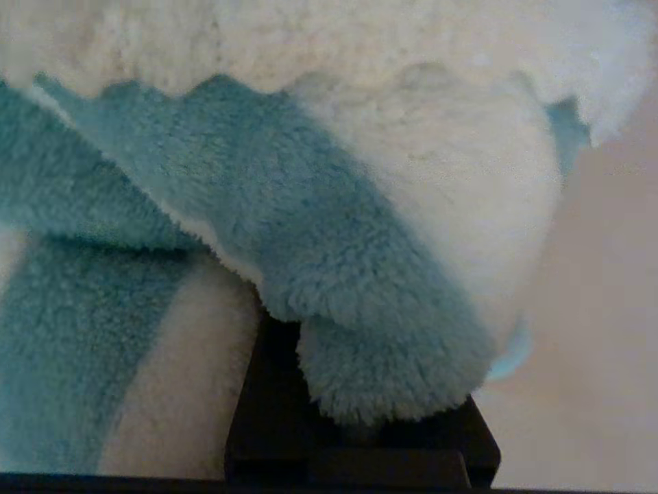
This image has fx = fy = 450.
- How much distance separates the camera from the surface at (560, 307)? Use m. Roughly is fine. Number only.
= 0.15
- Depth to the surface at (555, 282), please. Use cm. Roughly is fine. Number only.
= 16
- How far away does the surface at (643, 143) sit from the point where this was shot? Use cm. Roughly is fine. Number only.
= 17
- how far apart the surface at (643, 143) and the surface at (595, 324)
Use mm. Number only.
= 71
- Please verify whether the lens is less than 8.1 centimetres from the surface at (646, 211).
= no
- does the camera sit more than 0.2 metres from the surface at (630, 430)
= no
